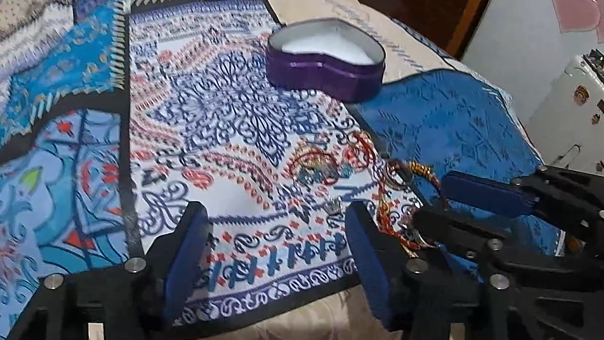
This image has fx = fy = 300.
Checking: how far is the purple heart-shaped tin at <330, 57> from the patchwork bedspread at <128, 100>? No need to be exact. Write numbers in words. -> sixteen centimetres
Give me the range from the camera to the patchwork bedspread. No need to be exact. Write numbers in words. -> twenty-one centimetres
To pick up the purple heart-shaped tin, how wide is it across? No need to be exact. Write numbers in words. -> ten centimetres
